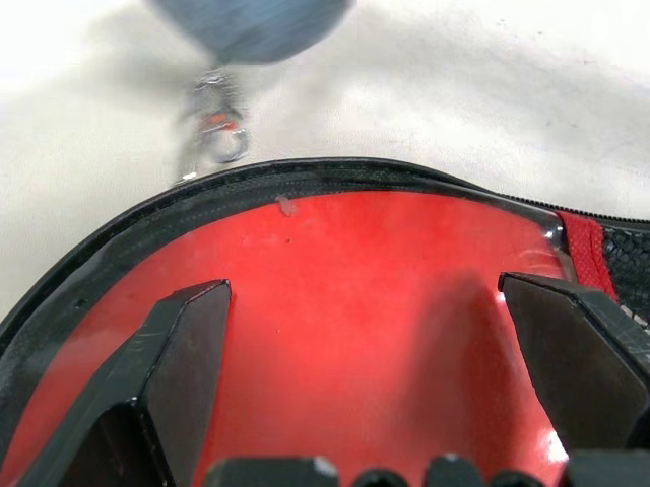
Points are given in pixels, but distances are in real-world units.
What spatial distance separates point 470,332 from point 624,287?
0.048 m

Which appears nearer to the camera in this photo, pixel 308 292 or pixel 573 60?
pixel 308 292

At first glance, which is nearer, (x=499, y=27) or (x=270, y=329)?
(x=270, y=329)

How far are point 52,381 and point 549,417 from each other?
107 mm

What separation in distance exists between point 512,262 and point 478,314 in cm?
1.8

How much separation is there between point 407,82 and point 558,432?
12.7 cm

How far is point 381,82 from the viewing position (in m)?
0.153

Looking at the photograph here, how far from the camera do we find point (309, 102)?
0.467ft

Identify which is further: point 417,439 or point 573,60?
point 573,60

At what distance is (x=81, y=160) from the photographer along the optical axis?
0.408 feet

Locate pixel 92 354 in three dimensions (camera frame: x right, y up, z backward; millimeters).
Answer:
(-54, -26, -93)

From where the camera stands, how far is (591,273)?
11.1cm

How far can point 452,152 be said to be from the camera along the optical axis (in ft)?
0.477

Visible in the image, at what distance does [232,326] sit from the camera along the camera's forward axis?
100 millimetres

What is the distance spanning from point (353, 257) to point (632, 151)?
4.99 inches

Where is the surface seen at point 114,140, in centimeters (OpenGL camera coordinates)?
(-6.8, 3.4, -12.8)

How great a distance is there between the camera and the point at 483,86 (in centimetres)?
16.0

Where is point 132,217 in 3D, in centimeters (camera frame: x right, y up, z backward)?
(-5.0, 0.7, -10.4)

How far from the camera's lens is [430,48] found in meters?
0.163

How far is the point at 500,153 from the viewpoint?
0.485ft
